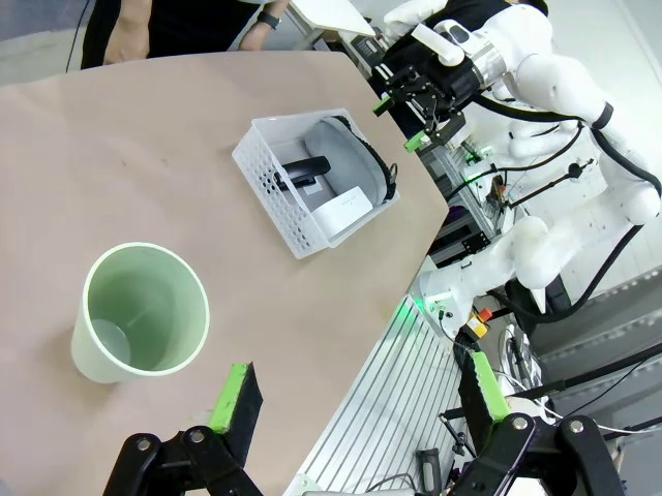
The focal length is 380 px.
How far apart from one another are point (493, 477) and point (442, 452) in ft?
3.054

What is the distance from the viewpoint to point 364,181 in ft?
2.174

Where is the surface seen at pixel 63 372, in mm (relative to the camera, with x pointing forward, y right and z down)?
(275, -250, 111)

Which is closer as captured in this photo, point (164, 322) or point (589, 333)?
point (164, 322)

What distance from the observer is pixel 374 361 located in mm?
812

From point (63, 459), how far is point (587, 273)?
143.47 inches

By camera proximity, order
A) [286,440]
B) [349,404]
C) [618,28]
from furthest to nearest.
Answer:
[618,28]
[349,404]
[286,440]

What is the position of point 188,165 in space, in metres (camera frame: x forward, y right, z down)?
(0.477, -0.194, -0.120)

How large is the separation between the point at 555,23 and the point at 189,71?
2869 millimetres

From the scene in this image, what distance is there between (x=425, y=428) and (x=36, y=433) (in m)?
0.837

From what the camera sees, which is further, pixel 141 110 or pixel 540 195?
pixel 540 195

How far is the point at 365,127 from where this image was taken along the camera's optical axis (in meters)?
0.920

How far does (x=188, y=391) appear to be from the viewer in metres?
0.362

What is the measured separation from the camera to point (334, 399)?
1.651ft

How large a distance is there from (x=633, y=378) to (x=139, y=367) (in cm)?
348.9

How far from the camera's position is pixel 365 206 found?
616mm

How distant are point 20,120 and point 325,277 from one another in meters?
0.493

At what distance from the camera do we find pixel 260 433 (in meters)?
0.400

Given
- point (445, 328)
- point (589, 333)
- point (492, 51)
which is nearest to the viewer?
point (492, 51)

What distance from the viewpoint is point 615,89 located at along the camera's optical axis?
2.060 meters

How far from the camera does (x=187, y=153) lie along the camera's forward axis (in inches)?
19.00

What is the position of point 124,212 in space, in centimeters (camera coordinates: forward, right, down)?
(38.4, -23.7, -4.7)

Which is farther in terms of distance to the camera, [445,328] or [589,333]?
[589,333]
